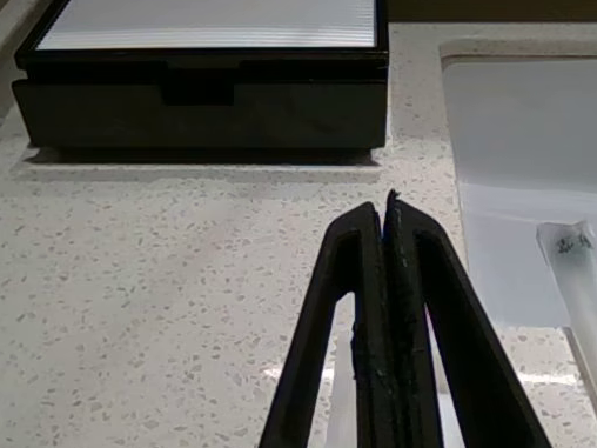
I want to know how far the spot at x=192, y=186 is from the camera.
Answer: The distance from the camera to the spot at x=192, y=186 is 0.454 metres.
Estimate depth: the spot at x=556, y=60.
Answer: The z-distance from the camera to the spot at x=556, y=60 is 0.591 metres.
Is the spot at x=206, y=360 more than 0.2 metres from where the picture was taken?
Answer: Yes.
